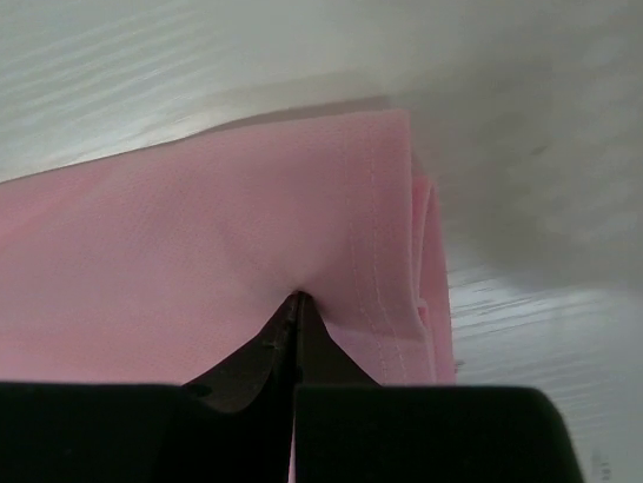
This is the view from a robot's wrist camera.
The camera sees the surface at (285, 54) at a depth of 127 millimetres.
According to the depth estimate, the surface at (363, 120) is 131 millimetres from the camera.
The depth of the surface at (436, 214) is 140 millimetres.
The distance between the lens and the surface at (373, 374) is 161 millimetres.
